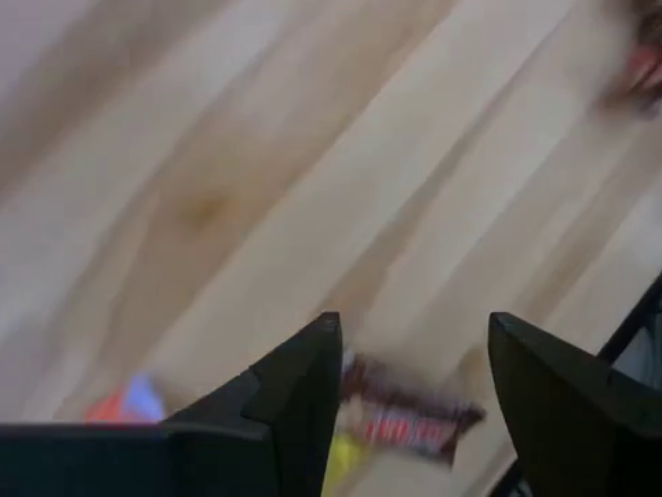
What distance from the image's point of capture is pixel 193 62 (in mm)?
162

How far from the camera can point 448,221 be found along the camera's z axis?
0.715ft

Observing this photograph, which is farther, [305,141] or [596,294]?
[596,294]

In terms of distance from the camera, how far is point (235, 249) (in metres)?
0.19

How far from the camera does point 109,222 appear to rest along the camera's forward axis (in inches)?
6.64

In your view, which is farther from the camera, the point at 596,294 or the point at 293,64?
the point at 596,294

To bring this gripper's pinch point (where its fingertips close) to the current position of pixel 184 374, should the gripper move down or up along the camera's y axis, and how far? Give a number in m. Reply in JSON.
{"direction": "down", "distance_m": 0.033}

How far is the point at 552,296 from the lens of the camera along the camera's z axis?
0.851 feet

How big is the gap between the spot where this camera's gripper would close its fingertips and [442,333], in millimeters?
138

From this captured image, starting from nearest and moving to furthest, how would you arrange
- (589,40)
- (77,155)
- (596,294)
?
1. (77,155)
2. (589,40)
3. (596,294)

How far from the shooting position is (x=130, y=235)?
6.78 inches

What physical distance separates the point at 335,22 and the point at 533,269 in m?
0.17

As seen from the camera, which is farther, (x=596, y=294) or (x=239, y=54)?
(x=596, y=294)

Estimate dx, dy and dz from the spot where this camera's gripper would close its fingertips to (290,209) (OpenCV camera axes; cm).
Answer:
(-3.8, -3.6, 8.2)

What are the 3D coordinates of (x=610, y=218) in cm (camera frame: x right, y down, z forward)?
(17.1, -1.8, 25.7)

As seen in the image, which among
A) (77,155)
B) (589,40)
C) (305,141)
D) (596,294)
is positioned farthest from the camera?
(596,294)

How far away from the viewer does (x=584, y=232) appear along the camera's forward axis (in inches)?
9.97

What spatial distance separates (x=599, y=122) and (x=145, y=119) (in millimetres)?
225

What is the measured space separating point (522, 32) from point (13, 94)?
202 millimetres

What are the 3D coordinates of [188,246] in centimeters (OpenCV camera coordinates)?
(-5.5, -0.1, 18.0)

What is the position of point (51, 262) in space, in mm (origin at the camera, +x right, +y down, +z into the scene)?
(-97, 5, 166)

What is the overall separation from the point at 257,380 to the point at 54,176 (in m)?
0.13

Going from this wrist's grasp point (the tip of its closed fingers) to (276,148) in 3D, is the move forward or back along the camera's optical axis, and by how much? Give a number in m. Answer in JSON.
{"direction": "forward", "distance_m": 0.072}

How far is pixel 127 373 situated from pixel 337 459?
0.12 meters

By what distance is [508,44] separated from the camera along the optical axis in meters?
0.20

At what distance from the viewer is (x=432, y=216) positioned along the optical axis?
0.701 ft

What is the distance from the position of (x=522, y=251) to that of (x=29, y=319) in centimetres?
22.6
